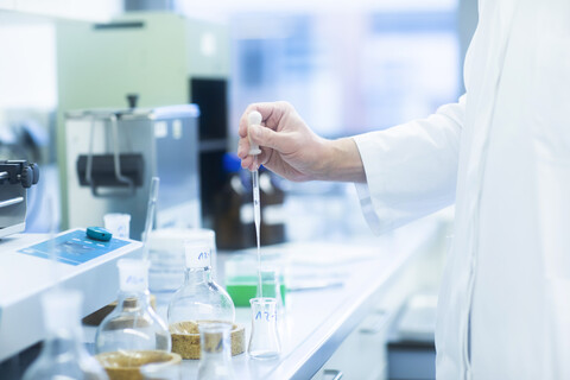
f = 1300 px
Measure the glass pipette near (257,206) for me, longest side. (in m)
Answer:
0.22 m
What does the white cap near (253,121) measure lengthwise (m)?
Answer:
0.05 m
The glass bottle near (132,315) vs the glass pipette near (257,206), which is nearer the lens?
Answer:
the glass bottle
